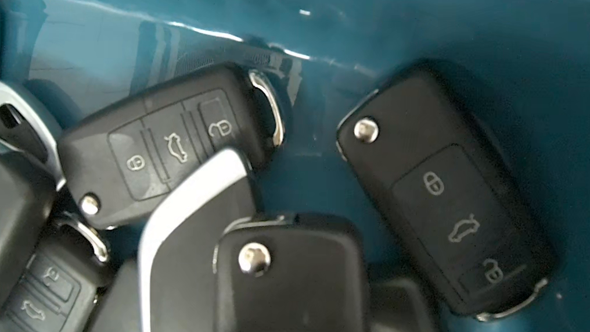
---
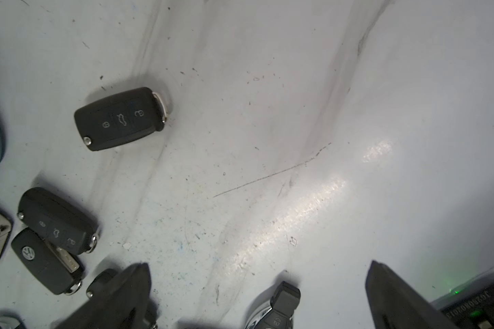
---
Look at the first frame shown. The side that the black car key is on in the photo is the right.
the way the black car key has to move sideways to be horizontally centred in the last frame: right.
